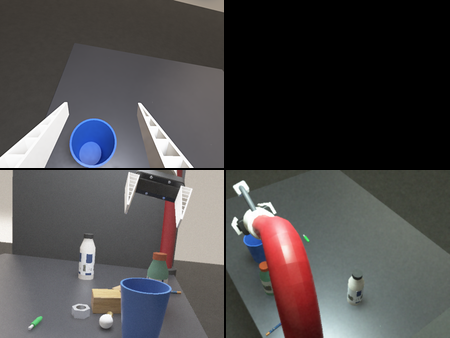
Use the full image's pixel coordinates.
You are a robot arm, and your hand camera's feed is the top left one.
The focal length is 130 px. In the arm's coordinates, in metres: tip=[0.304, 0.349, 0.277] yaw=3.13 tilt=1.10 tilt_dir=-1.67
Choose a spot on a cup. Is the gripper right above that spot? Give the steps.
Cup: at (92, 143)
Where the gripper would land if lowered straight down: (91, 151)
Error right in the picture: about 0.003 m
Error up in the picture: about 0.018 m
Picture right, in the arm's axes = (cos(yaw), sin(yaw)) = (cos(3.13), sin(3.13)) = (-1.000, 0.012)
Picture up, in the arm's axes = (-sin(yaw), cos(yaw)) = (-0.012, -1.000)
Move = error right * picture right + error up * picture up = 0.003 * (-1.000, 0.012) + 0.018 * (-0.012, -1.000) = (-0.003, -0.018) m
New position = tip + move = (0.304, 0.349) + (-0.003, -0.018) = (0.301, 0.331) m
Distance to move = sqrt((-0.003)^2 + (-0.018)^2) = 0.018 m
Lined up (within 0.02 m)? 0.018 < 0.02, so yes
